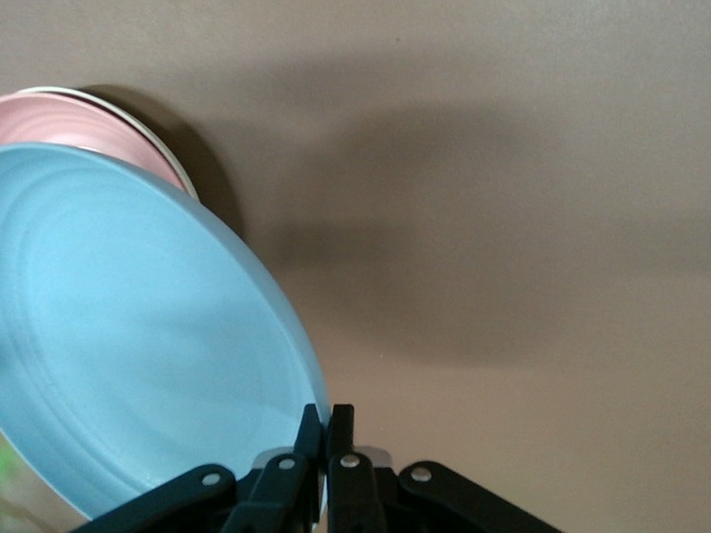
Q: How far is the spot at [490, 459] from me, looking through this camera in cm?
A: 39.4
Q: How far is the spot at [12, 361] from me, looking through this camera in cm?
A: 21.5
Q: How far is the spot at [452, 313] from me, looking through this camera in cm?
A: 33.0
